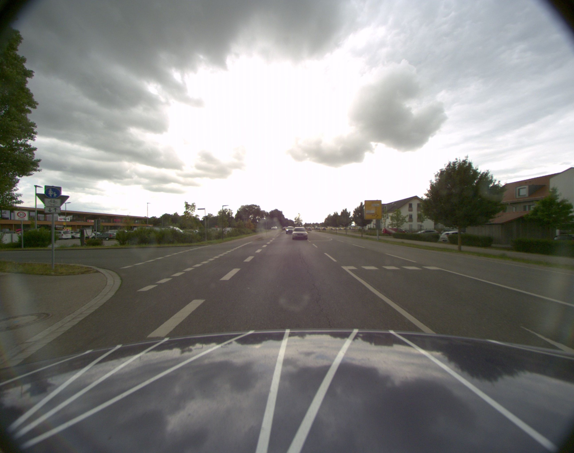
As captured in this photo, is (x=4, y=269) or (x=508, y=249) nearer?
(x=4, y=269)

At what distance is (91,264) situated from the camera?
999cm

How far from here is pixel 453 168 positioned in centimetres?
1647

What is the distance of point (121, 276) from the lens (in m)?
7.34

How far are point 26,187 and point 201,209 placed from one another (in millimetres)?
12596

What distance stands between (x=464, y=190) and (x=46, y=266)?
86.3 ft

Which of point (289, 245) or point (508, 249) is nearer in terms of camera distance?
point (289, 245)

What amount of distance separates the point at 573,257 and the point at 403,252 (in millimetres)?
12053

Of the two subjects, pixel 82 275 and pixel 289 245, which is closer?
pixel 82 275

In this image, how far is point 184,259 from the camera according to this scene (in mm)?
10541

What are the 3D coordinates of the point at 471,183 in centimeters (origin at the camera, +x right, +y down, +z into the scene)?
(1420, -354, 1563)

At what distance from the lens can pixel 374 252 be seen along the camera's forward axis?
41.6 feet

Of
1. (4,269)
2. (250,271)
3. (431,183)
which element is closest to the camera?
(250,271)

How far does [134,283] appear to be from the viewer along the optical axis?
20.8 feet

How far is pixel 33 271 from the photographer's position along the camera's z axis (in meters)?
8.20

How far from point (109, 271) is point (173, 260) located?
260cm

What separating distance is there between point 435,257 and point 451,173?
29.6 feet

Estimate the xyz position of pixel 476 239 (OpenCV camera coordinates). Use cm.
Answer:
(1967, 117, 2110)

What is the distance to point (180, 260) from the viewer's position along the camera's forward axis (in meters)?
10.6

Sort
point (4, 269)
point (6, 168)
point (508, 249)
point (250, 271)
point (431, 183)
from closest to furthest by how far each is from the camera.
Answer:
point (250, 271)
point (4, 269)
point (6, 168)
point (431, 183)
point (508, 249)

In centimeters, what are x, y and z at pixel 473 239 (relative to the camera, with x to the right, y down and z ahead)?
(1965, 118, 2135)

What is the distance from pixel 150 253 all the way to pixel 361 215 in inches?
1354

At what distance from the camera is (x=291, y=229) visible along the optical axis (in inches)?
1662
